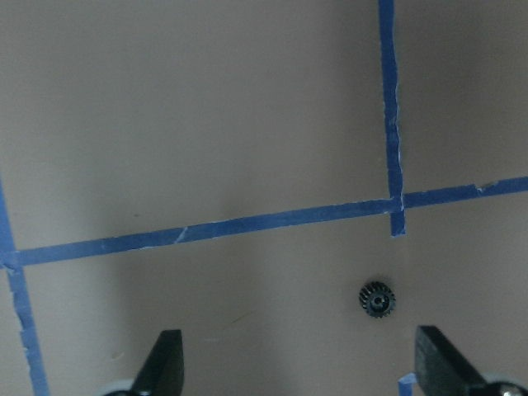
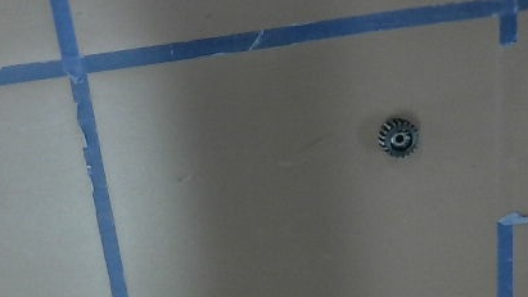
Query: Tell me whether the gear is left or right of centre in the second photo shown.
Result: right
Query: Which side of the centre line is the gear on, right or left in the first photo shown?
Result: right
